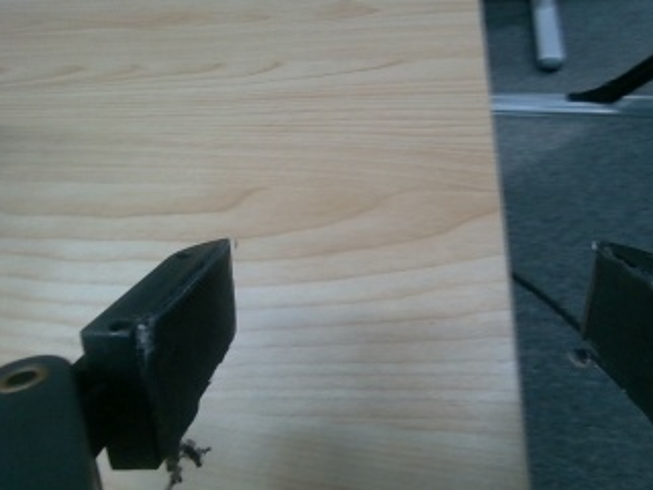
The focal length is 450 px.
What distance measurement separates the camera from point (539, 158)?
643 millimetres

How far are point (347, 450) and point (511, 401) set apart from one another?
4.4 centimetres

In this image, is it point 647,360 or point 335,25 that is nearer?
point 647,360

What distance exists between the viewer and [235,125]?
0.21m

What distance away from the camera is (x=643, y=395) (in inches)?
2.86

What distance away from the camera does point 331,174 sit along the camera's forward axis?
178 mm

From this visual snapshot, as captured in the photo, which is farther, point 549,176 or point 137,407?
point 549,176

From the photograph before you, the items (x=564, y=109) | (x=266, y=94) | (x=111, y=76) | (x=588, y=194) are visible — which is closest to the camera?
(x=266, y=94)

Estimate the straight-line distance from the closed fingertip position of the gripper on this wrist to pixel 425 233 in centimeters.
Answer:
4.5

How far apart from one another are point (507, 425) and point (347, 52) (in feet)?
0.67

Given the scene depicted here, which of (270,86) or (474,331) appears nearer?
(474,331)

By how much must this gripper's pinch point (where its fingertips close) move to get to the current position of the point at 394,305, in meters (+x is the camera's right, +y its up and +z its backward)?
(0.003, -0.012, -0.025)

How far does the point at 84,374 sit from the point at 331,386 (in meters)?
0.07

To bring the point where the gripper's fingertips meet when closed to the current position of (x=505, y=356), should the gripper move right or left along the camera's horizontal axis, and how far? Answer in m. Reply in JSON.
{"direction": "right", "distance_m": 0.031}

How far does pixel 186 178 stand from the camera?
7.42 inches

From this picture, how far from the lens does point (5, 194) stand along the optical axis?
0.20m

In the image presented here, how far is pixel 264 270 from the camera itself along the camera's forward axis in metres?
0.15

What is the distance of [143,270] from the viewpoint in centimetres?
15.9

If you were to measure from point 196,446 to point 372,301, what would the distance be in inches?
2.46

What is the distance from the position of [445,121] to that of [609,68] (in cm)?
70.9

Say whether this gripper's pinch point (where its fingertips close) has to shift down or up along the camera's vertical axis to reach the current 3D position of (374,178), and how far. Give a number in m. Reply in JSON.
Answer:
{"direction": "up", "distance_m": 0.033}

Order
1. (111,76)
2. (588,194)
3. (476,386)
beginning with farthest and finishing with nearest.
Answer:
(588,194), (111,76), (476,386)

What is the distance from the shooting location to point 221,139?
0.20m

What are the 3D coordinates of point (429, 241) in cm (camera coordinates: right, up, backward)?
(3.6, 0.1, -15.0)

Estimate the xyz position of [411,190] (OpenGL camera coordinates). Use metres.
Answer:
(0.032, 0.021, -0.167)

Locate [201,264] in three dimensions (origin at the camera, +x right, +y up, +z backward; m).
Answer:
(-0.023, -0.004, -0.086)

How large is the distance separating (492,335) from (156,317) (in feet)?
0.31
